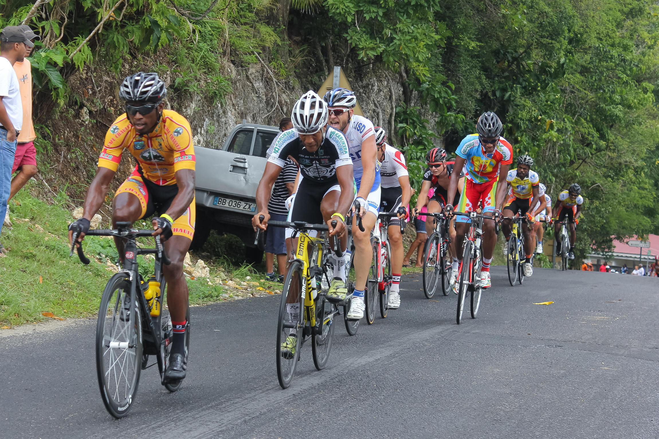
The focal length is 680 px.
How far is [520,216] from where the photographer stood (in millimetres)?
14031

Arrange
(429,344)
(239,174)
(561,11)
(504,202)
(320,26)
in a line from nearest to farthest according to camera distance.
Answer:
(429,344) → (239,174) → (504,202) → (320,26) → (561,11)

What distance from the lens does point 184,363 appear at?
4473 mm

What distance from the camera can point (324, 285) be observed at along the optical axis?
5.54 metres

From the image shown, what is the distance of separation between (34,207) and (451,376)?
621cm

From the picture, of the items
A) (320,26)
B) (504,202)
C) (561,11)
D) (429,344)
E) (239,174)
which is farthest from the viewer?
(561,11)

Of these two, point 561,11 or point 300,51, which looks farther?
point 561,11

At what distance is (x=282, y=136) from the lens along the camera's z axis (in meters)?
5.55

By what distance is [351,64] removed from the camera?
1858cm

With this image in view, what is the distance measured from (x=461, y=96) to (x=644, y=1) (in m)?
15.1

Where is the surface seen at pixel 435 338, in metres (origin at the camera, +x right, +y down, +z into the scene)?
(1.10, 1.23, 7.05)

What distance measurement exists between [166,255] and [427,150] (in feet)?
44.4

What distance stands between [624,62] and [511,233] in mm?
18316

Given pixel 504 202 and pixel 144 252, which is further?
pixel 504 202

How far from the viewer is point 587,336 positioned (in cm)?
767

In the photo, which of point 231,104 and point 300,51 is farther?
point 300,51

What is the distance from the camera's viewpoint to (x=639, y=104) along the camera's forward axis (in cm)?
3041

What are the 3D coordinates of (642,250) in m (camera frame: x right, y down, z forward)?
(32.46, 3.22, 70.56)

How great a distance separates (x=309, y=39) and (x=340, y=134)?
13.0 metres

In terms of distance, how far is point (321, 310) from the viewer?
534cm

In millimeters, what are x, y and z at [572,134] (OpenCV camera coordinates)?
(9571, -3341, 26781)

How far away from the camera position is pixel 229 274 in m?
10.4

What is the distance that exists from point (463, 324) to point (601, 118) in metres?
23.8
